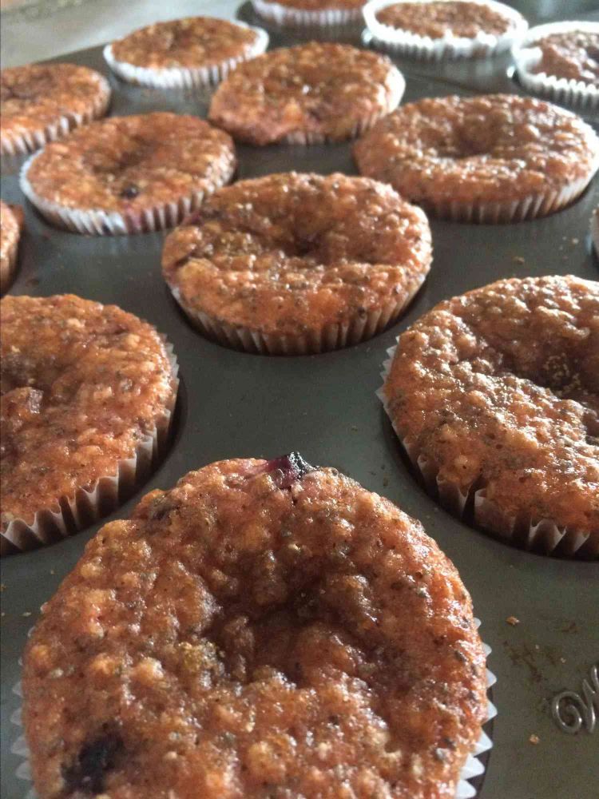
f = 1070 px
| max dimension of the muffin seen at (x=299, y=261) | 0.069 m |
